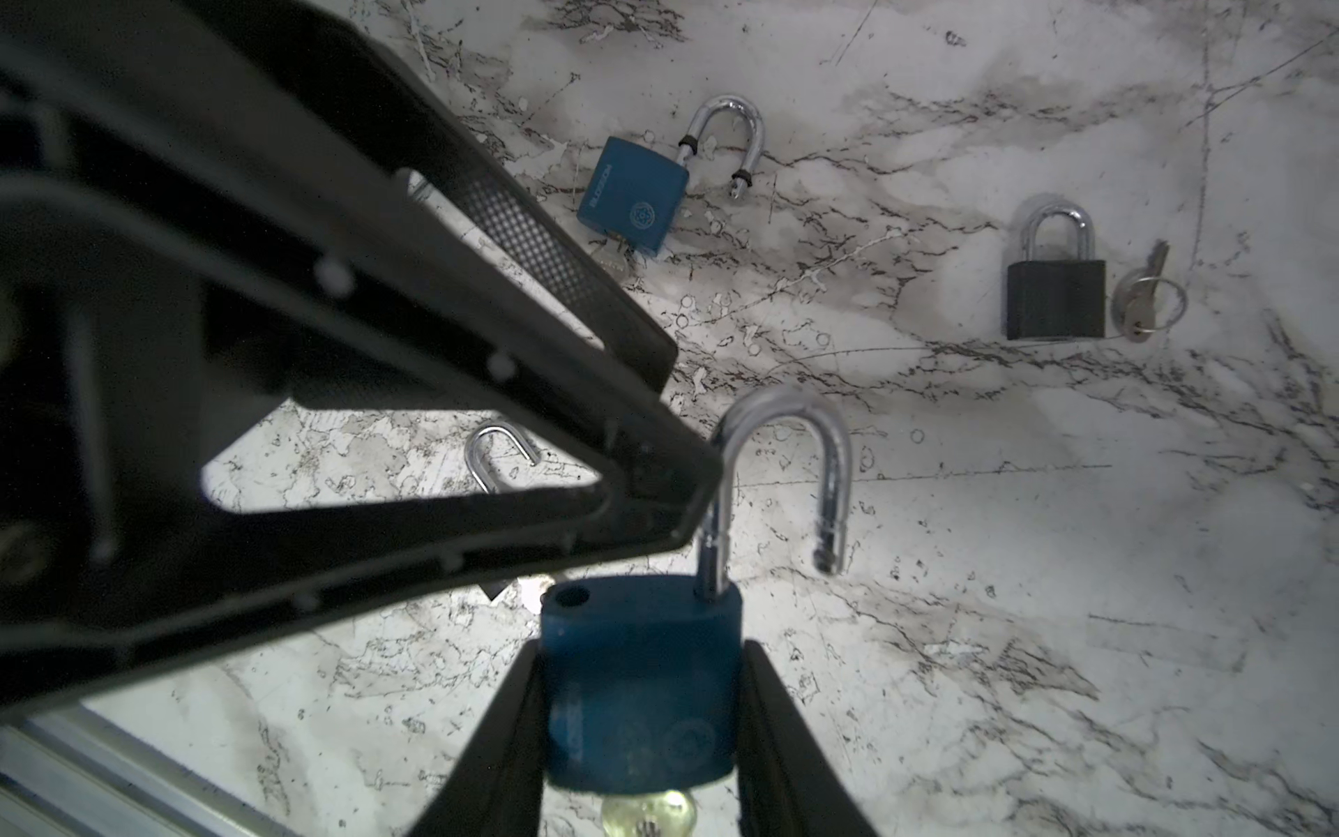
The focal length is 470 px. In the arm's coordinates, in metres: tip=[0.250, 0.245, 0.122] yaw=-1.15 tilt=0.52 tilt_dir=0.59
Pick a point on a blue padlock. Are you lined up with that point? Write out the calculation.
Blue padlock: pixel (642, 697)
Going straight down, the gripper lands at: (644, 668)
Offset right in the image: about 0.001 m
Offset up in the image: about 0.003 m
Image right, in the arm's axes = (cos(yaw), sin(yaw)) = (cos(-1.15), sin(-1.15)) = (0.408, -0.913)
Image up, in the arm's axes = (-sin(yaw), cos(yaw)) = (0.913, 0.408)
Move = offset right * image right + offset up * image up = 0.001 * (0.408, -0.913) + 0.003 * (0.913, 0.408) = (0.003, 0.000) m
New position = tip + move = (0.250, 0.245) + (0.003, 0.000) = (0.253, 0.245) m
Length of the move = sqrt(0.003^2 + 0.000^2) = 0.003 m
Lined up (within 0.02 m)? 0.003 < 0.02, so yes
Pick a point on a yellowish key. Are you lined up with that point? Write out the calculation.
Yellowish key: pixel (653, 810)
Going straight down, the gripper lands at: (644, 668)
Offset right in the image: about 0.002 m
Offset up in the image: about -0.020 m
Image right, in the arm's axes = (cos(yaw), sin(yaw)) = (cos(-1.15), sin(-1.15)) = (0.408, -0.913)
Image up, in the arm's axes = (-sin(yaw), cos(yaw)) = (0.913, 0.408)
Move = offset right * image right + offset up * image up = 0.002 * (0.408, -0.913) + (-0.020) * (0.913, 0.408) = (-0.017, -0.010) m
New position = tip + move = (0.250, 0.245) + (-0.017, -0.010) = (0.233, 0.235) m
Length of the move = sqrt((-0.017)^2 + (-0.010)^2) = 0.01972 m
Lined up (within 0.02 m)? 0.01972 < 0.02, so yes
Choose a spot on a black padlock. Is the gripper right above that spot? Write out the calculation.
Black padlock: pixel (1055, 298)
Going straight down, the gripper lands at: (644, 668)
Offset right in the image: about 0.149 m
Offset up in the image: about 0.091 m
Image right, in the arm's axes = (cos(yaw), sin(yaw)) = (cos(-1.15), sin(-1.15)) = (0.408, -0.913)
Image up, in the arm's axes = (-sin(yaw), cos(yaw)) = (0.913, 0.408)
Move = offset right * image right + offset up * image up = 0.149 * (0.408, -0.913) + 0.091 * (0.913, 0.408) = (0.144, -0.099) m
New position = tip + move = (0.250, 0.245) + (0.144, -0.099) = (0.394, 0.146) m
Length of the move = sqrt(0.144^2 + (-0.099)^2) = 0.175 m
Lined up (within 0.02 m)? 0.175 >= 0.02, so no
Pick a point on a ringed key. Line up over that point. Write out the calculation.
Ringed key: pixel (1148, 300)
Going straight down, the gripper lands at: (644, 668)
Offset right in the image: about 0.189 m
Offset up in the image: about 0.091 m
Image right, in the arm's axes = (cos(yaw), sin(yaw)) = (cos(-1.15), sin(-1.15)) = (0.408, -0.913)
Image up, in the arm's axes = (-sin(yaw), cos(yaw)) = (0.913, 0.408)
Move = offset right * image right + offset up * image up = 0.189 * (0.408, -0.913) + 0.091 * (0.913, 0.408) = (0.160, -0.135) m
New position = tip + move = (0.250, 0.245) + (0.160, -0.135) = (0.410, 0.110) m
Length of the move = sqrt(0.160^2 + (-0.135)^2) = 0.209 m
Lined up before the move (within 0.02 m)? 0.209 >= 0.02, so no
